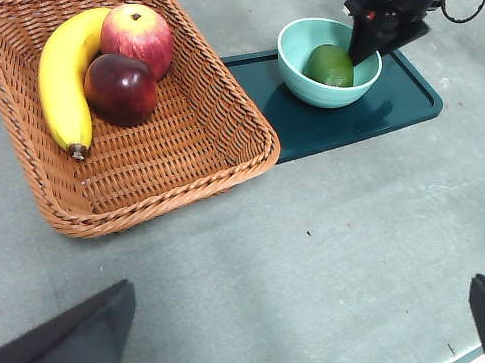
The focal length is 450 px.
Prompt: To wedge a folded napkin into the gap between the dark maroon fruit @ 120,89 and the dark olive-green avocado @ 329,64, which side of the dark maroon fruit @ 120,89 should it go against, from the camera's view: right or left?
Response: Right

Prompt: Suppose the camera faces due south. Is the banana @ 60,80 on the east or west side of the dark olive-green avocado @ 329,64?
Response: East

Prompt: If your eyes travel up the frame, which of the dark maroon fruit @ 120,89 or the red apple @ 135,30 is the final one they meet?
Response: The red apple

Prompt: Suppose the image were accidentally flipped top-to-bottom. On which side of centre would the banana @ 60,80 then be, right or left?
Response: Left

